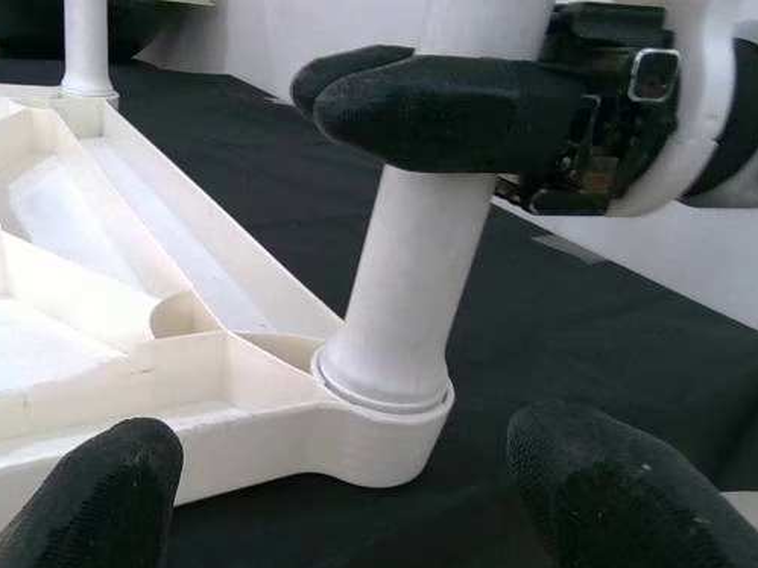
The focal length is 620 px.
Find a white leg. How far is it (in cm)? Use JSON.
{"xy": [79, 56], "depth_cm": 56.0}
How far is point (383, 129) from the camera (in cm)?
16.2
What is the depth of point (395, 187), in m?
0.200
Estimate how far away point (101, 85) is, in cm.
57.6
